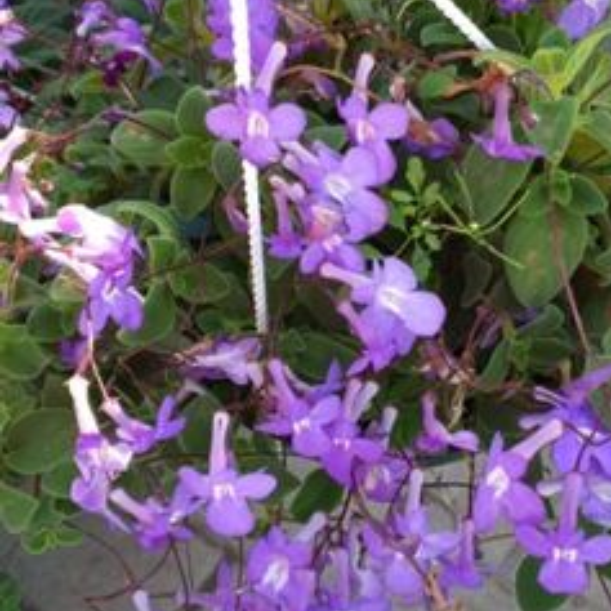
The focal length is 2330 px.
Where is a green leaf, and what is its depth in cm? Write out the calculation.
Pixel: (542, 253)
Opposite edges: (519, 300), (571, 210)
Size in the image = √((571 − 519)² + (300 − 210)²) = 104 px
Real size ≈ 4.7 cm
Distance from the camera = focal length × real size ÷ size in the image = 2330 × 4.7 ÷ 104 = 105.3 cm
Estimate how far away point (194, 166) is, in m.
1.075
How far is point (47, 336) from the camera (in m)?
1.082
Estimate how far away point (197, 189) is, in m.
1.080
